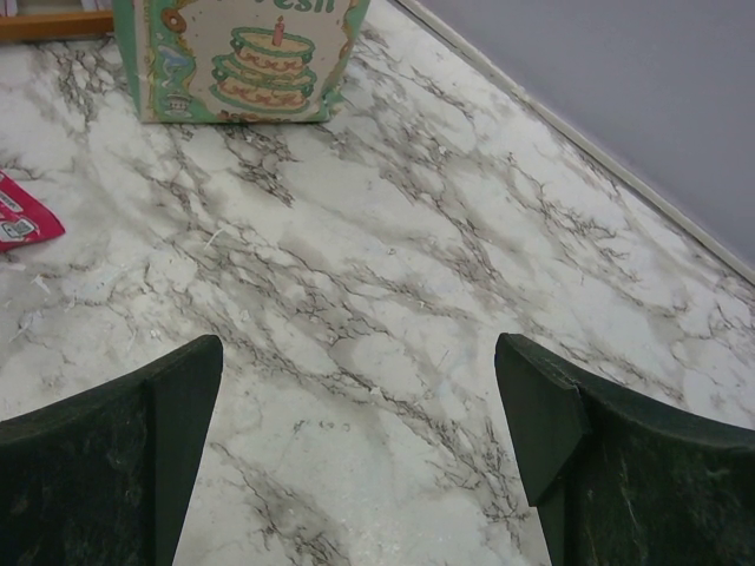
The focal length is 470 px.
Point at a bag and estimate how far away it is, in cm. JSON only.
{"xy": [203, 59], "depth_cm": 38.7}
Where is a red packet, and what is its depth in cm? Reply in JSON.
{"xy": [27, 223], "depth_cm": 36.9}
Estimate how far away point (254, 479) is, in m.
0.325
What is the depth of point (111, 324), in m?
0.354
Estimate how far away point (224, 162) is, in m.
0.445
